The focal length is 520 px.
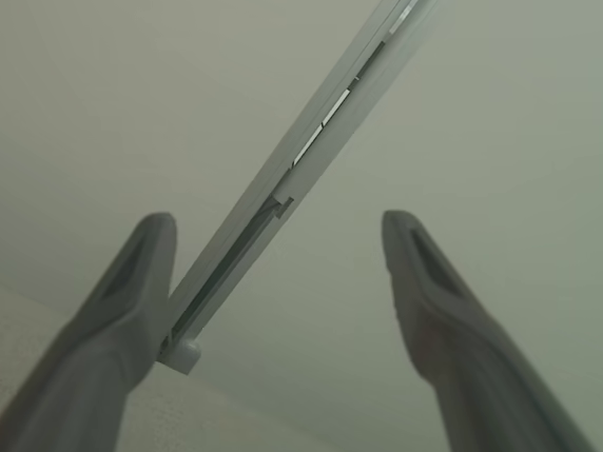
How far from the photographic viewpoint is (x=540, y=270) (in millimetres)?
797

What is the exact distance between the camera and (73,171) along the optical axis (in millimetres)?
642

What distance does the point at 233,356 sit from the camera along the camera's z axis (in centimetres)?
79.2

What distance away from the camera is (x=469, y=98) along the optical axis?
0.689 meters

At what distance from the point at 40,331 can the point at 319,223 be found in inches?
16.14

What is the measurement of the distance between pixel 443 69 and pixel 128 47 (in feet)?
1.314

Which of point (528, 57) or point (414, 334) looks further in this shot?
point (528, 57)

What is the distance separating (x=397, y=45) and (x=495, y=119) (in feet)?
0.569

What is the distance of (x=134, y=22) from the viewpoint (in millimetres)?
587

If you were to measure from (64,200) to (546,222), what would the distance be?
676mm

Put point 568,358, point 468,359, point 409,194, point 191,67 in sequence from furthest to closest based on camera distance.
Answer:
point 568,358 > point 409,194 > point 191,67 > point 468,359

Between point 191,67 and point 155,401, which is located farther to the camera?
point 191,67

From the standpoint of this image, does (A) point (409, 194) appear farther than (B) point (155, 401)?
Yes

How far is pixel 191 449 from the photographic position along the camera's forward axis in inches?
15.40

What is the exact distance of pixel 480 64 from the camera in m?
0.675

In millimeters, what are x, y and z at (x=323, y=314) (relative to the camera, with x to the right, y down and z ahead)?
(32, 131, 783)

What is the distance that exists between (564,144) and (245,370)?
0.571 m

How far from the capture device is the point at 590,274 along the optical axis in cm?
81.0

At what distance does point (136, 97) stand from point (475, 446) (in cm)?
62.6

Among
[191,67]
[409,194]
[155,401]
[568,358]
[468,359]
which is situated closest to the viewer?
[468,359]

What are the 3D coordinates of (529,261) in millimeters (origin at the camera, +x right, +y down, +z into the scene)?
(343, 53, 789)

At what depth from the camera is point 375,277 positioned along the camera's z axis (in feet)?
2.523

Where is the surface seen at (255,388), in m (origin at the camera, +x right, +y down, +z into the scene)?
(-0.072, 0.250, 0.816)
